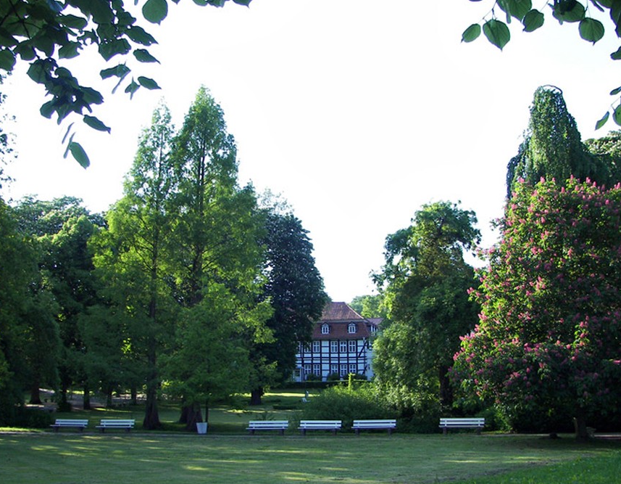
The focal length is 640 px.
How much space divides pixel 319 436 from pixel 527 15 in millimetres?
27069

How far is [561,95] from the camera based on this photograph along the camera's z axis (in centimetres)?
2850

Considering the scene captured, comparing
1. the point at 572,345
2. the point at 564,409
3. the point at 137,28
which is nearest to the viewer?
the point at 137,28

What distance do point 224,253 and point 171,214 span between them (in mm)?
3458

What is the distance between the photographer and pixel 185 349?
97.3 ft

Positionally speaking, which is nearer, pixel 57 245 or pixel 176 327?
pixel 176 327

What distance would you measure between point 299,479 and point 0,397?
2516cm

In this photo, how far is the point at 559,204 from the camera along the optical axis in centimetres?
2292

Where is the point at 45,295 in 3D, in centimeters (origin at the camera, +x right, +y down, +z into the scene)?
(-1515, 306, 3589)

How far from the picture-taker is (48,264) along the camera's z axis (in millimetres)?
45157

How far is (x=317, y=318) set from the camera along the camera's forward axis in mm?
54194

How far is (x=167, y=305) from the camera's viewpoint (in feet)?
107

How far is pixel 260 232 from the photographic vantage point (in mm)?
35001

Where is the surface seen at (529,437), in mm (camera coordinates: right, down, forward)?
(8791, 7838, 25550)

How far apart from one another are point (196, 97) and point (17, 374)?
17.8 m

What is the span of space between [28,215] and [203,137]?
30520mm

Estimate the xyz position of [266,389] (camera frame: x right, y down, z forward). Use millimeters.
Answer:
(-2592, 8613, 36938)

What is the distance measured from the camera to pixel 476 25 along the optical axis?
12.2 feet

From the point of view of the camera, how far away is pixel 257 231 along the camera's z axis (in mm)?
34593

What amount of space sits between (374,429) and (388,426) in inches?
44.5

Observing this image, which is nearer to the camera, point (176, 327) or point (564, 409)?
point (564, 409)

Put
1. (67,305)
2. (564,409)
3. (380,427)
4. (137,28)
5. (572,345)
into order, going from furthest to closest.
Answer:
1. (67,305)
2. (380,427)
3. (564,409)
4. (572,345)
5. (137,28)
